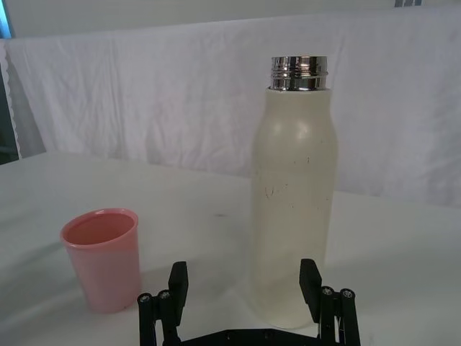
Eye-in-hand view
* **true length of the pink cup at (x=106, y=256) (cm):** 9.9
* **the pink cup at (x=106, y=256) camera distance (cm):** 24.3
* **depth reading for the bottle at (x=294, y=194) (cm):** 21.0
